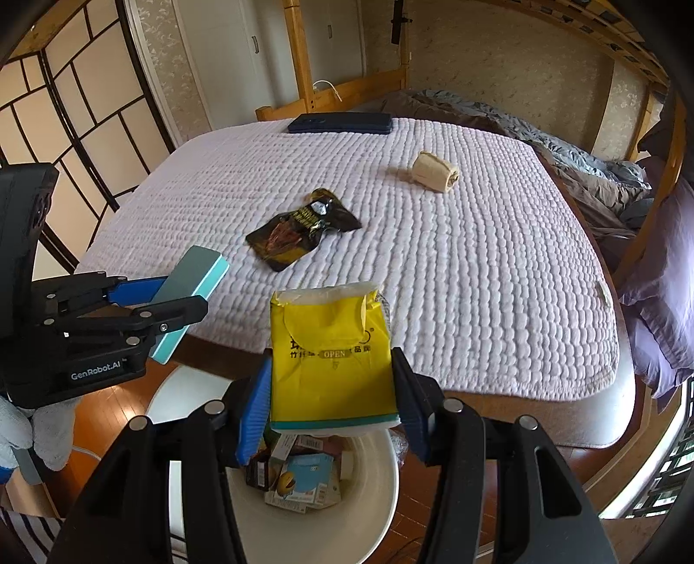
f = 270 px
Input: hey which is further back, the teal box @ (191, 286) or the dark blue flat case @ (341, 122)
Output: The dark blue flat case
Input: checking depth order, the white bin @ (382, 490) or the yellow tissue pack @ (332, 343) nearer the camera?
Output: The yellow tissue pack
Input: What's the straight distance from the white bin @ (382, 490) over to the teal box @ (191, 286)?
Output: 0.231 meters
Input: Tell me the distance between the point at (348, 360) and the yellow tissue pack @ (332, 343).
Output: 0.010 meters
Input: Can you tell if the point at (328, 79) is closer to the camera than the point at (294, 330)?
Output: No
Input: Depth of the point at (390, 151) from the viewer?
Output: 0.304 meters
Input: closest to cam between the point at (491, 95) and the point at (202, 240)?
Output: The point at (202, 240)
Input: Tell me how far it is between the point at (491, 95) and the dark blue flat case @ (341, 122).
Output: 2.153 meters
